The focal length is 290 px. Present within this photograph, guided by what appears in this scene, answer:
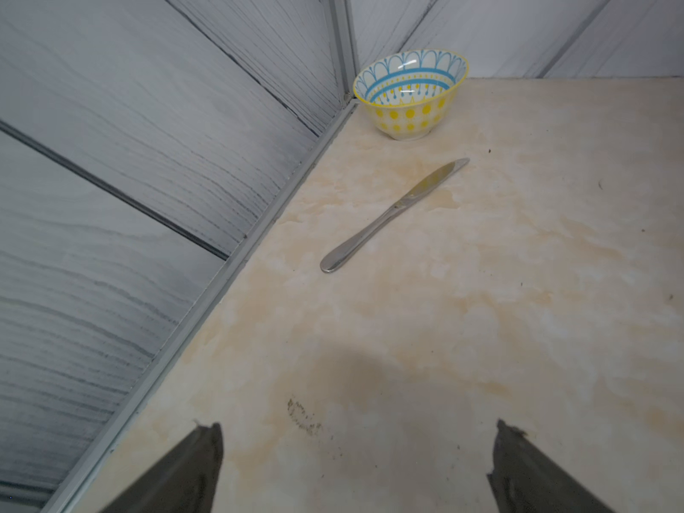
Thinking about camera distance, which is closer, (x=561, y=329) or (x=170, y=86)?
(x=561, y=329)

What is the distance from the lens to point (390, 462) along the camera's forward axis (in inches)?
6.34

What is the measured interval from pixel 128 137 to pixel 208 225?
0.10 metres

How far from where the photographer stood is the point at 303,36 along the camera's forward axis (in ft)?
1.30

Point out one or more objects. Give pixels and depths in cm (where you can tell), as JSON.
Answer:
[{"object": "patterned bowl", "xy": [410, 95]}, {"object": "table knife", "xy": [395, 212], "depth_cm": 27.9}]

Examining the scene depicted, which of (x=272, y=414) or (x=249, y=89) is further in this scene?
(x=249, y=89)

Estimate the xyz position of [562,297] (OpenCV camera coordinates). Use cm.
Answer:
(15.5, 2.7, 20.1)

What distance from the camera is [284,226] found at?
29.9 centimetres

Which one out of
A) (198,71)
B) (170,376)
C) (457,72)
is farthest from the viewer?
(457,72)

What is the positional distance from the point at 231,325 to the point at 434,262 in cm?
17.5

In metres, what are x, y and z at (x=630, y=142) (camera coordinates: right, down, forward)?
(0.277, -0.102, 0.280)

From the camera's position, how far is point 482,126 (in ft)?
1.10

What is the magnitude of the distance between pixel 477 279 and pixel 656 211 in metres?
0.15

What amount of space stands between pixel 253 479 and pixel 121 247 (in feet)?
0.68

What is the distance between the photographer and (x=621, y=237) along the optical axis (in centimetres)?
22.1

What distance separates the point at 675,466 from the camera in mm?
139

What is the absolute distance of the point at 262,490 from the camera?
0.16m

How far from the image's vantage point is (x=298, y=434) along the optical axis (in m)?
0.18
